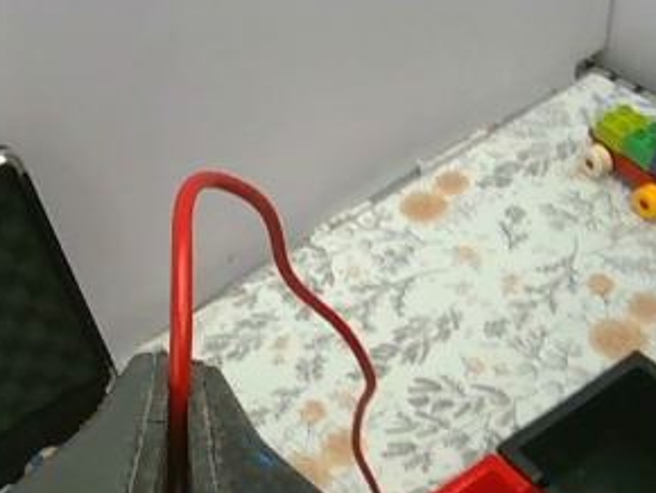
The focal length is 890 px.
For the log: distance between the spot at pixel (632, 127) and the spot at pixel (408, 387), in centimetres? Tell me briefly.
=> Straight-line distance, the spot at pixel (632, 127) to the spot at pixel (408, 387): 30.4 cm.
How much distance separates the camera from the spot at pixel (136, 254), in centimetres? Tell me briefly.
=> In this image, the depth of the spot at pixel (136, 254) is roughly 68.9 cm.
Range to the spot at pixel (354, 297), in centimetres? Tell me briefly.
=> In this image, the depth of the spot at pixel (354, 297) is roughly 74.3 cm.
